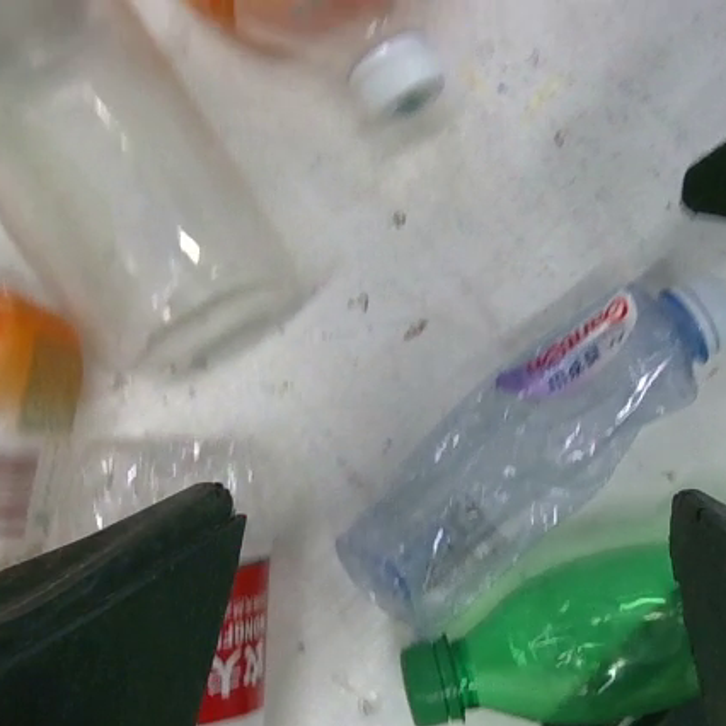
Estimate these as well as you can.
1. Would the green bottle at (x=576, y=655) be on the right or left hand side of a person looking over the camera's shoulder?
right
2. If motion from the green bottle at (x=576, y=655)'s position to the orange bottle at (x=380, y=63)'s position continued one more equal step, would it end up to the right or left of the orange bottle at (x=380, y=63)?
left
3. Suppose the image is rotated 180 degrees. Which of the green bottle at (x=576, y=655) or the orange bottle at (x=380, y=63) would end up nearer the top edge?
the green bottle
